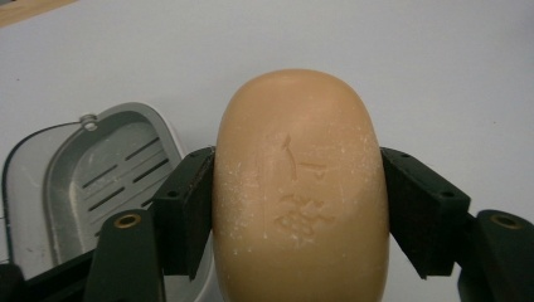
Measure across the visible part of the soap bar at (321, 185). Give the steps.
Actual span: about 5.2 cm
Edge pixels: (214, 185), (384, 185)
Span in pixels = 384 - 214 = 170 px
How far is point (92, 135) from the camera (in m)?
0.168
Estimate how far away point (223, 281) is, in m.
0.079
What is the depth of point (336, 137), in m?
0.081
